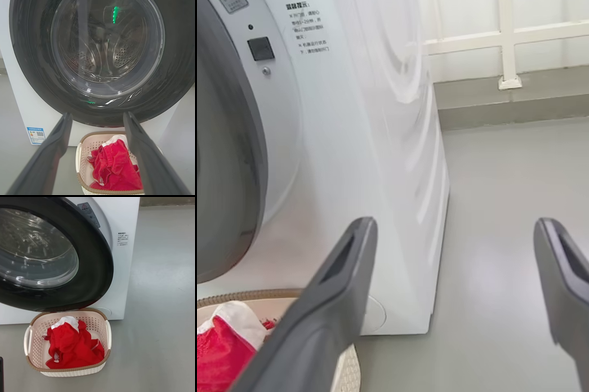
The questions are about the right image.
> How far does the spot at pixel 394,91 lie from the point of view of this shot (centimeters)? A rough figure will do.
54 centimeters
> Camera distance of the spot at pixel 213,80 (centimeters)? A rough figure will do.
38 centimeters
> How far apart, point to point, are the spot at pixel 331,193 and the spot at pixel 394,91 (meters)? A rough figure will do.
0.16 meters
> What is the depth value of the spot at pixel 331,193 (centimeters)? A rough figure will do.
50 centimeters
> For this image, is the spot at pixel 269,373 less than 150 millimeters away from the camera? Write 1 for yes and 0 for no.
1
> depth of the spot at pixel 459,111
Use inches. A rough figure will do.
50 inches
